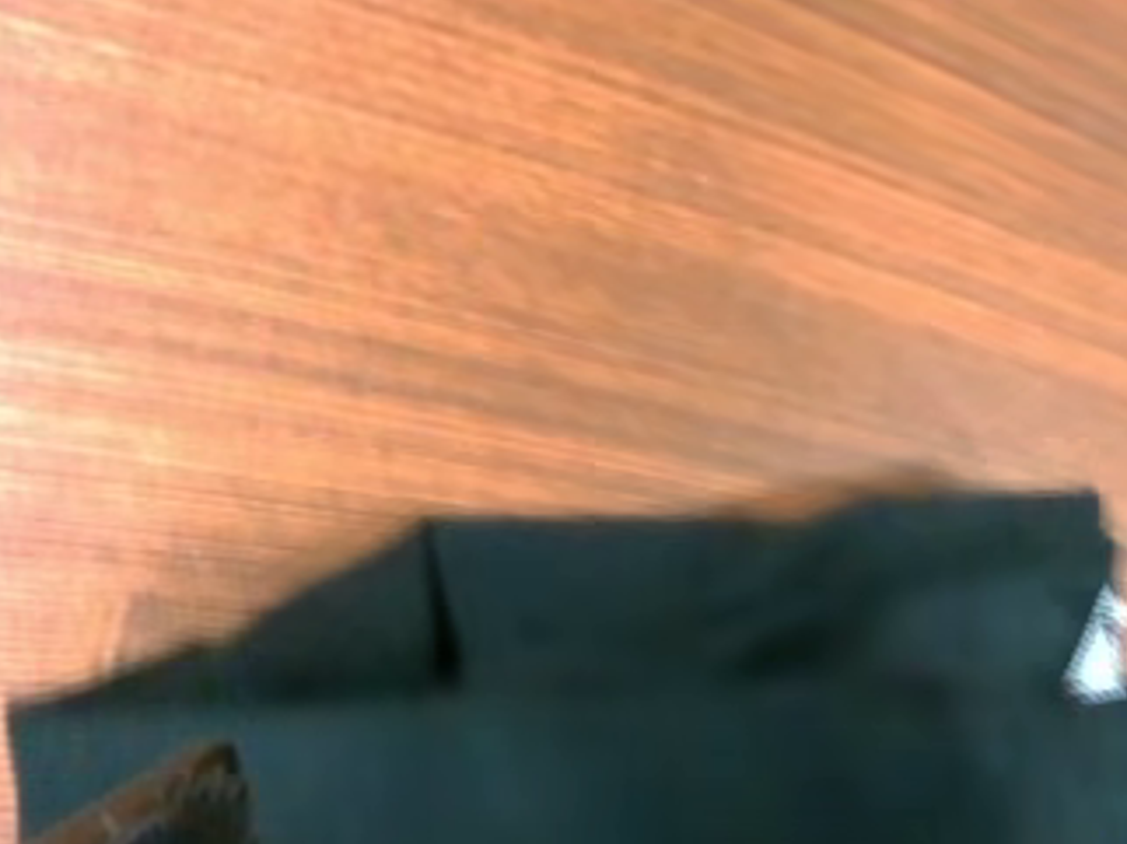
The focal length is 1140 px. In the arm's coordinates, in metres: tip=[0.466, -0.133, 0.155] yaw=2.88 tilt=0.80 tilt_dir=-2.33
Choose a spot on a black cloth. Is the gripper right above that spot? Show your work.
Black cloth: at (687, 775)
Going straight down, the gripper lands at: (366, 717)
Offset right in the image ≈ 0.072 m
Offset up in the image ≈ -0.013 m
Image right, in the arm's axes = (cos(yaw), sin(yaw)) = (cos(2.88), sin(2.88)) = (-0.966, 0.259)
Image up, in the arm's axes = (-sin(yaw), cos(yaw)) = (-0.259, -0.966)
Move = offset right × image right + offset up × image up = 0.072 × (-0.966, 0.259) + (-0.013) × (-0.259, -0.966) = (-0.066, 0.031) m
Target = tip + move = (0.466, -0.133) + (-0.066, 0.031) = (0.400, -0.102) m
Distance to move = √((-0.066)² + 0.031²) = 0.073 m
Lined up (within 0.02 m)? 0.073 ≥ 0.02, so no
